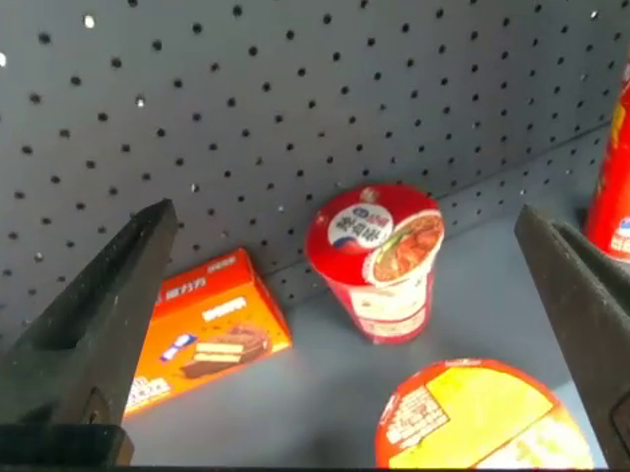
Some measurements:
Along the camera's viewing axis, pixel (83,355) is 0.077 m out.
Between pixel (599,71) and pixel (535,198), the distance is 0.126 m.
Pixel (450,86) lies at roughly 0.325 m from the camera.
